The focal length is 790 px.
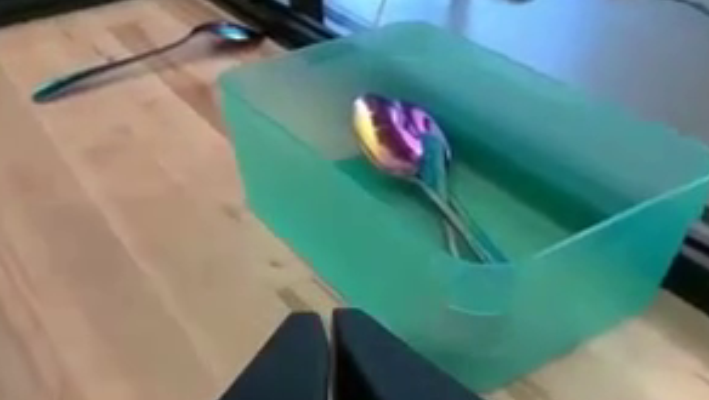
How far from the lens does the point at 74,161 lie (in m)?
0.430

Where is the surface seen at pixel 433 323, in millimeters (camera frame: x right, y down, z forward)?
(26, 43, 277)

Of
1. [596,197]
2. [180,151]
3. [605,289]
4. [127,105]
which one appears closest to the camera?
[605,289]

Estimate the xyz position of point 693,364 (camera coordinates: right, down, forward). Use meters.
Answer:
(0.124, 0.062, 0.311)

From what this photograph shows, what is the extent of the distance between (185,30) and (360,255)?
13.97 inches

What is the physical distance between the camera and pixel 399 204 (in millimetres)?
397

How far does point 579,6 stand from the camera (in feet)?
10.228

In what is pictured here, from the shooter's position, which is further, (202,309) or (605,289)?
(202,309)

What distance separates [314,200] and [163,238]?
3.51 inches

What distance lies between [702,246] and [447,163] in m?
0.130

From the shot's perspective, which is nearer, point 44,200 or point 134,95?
point 44,200

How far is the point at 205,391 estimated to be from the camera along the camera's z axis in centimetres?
29.1

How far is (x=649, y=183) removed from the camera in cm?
33.7

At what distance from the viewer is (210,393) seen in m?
0.290

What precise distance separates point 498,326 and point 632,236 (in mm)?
59

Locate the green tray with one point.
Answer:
(528, 248)

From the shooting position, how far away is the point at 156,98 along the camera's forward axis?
500 mm

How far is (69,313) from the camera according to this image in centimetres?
32.4
